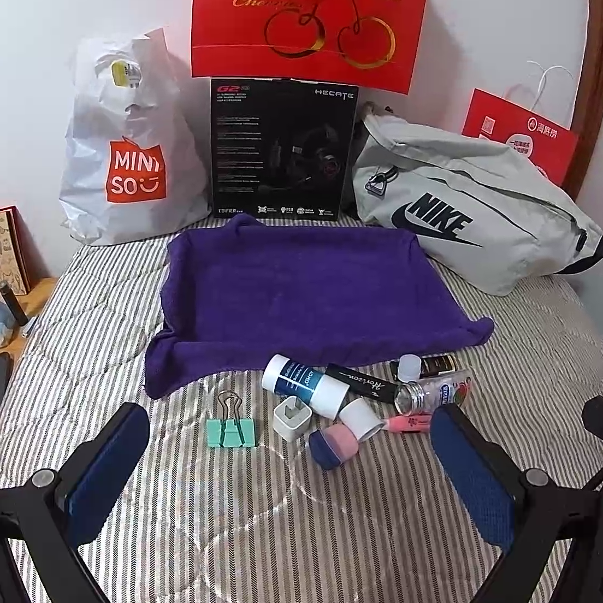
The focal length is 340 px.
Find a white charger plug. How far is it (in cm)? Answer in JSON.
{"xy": [291, 417], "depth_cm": 27.0}
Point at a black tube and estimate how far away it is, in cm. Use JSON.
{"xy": [359, 382], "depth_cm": 31.7}
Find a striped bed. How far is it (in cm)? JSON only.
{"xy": [274, 543], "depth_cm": 21.3}
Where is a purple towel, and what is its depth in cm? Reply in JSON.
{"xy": [307, 291], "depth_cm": 41.3}
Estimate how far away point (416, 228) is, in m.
0.468
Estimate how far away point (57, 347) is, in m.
0.328
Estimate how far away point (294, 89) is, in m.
0.391
